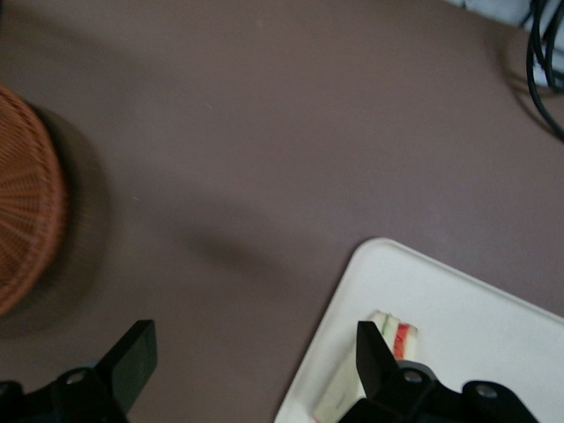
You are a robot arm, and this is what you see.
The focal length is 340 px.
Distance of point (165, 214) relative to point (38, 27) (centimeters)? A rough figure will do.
29 cm
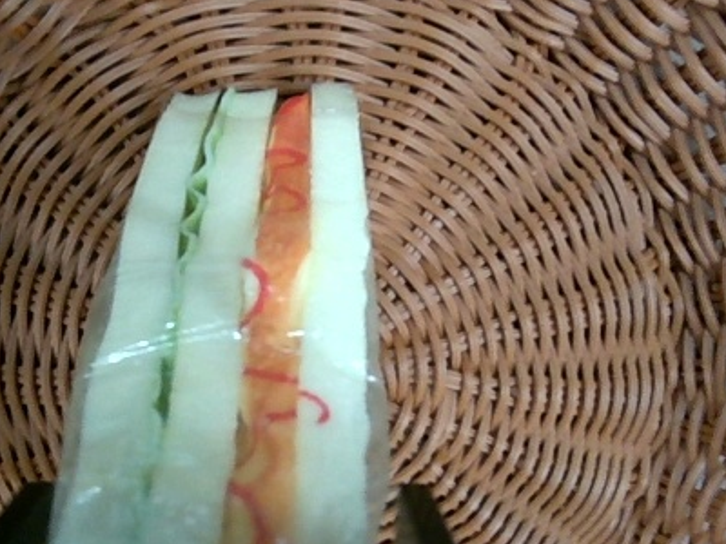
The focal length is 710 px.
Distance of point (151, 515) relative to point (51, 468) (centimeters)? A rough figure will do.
11 cm
